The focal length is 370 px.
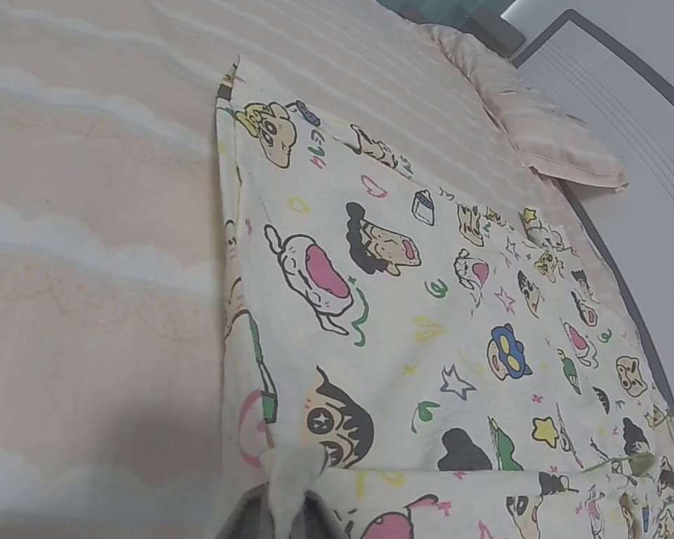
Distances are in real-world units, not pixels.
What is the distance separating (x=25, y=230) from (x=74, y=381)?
5.5 cm

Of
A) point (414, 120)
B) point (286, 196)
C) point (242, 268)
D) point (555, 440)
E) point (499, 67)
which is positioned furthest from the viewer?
point (499, 67)

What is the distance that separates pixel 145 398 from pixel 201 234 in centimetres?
6.7

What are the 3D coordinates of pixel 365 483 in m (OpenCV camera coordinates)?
(0.010, 0.064, 0.101)

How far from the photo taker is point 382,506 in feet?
0.319

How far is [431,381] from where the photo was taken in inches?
6.68

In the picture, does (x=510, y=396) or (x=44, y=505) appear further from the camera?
(x=510, y=396)

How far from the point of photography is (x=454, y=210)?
12.09 inches

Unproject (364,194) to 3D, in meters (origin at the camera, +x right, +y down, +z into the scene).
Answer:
(0.017, -0.046, 0.228)

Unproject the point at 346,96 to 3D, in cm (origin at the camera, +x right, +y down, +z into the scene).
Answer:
(1.2, -15.6, 32.1)

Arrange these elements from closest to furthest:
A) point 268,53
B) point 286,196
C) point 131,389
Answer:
point 131,389, point 286,196, point 268,53

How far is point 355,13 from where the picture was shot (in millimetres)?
649

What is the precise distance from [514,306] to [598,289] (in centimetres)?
46.4

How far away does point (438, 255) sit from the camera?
251 mm

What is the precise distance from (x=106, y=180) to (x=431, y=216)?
8.64 inches

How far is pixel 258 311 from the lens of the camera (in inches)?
5.18

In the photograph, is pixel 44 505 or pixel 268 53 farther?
pixel 268 53

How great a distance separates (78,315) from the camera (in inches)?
3.67

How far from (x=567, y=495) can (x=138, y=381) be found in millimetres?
217

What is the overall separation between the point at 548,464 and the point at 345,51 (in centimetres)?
45.7

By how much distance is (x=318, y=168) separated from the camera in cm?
21.0

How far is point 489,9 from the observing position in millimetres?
1392

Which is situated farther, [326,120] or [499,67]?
[499,67]
